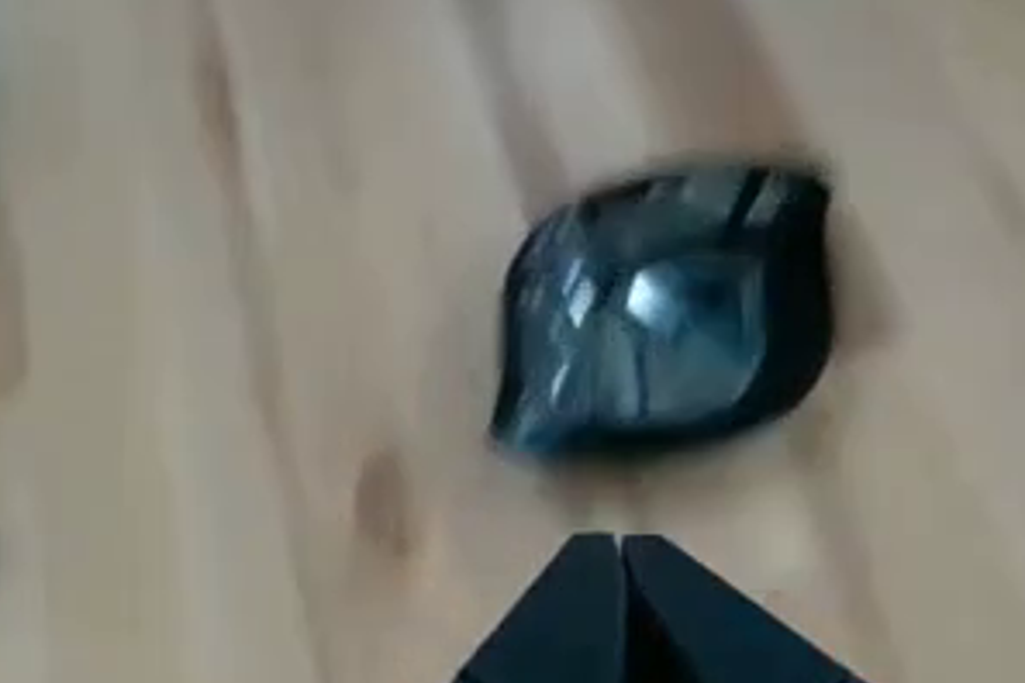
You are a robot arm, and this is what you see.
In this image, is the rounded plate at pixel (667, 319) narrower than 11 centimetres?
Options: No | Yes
Yes
